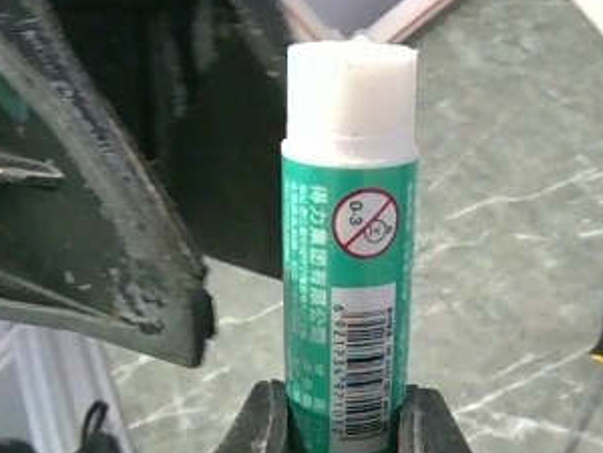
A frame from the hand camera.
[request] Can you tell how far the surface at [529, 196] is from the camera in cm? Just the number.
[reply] 59.0
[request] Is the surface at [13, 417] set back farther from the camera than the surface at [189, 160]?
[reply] Yes.
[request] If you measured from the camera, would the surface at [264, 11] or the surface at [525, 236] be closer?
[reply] surface at [264, 11]
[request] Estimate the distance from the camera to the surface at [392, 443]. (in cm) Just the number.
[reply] 13.6
